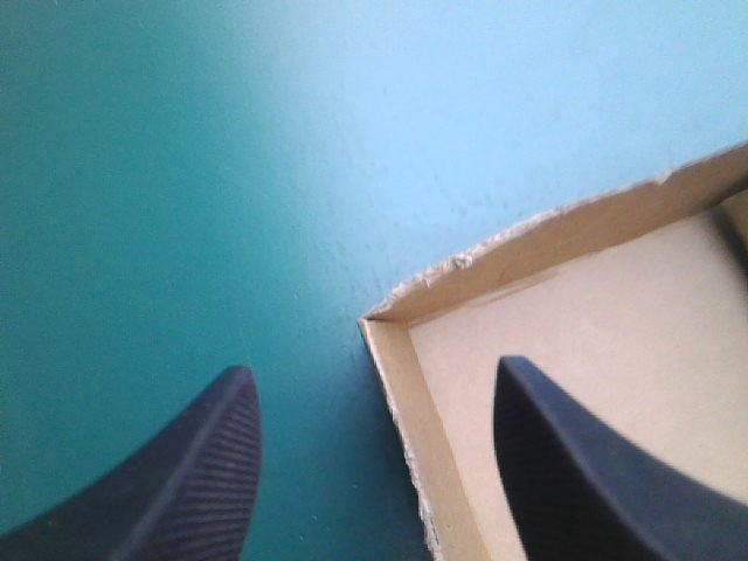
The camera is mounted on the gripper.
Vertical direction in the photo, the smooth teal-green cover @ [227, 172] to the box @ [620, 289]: down.
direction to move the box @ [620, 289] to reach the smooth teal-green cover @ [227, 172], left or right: left
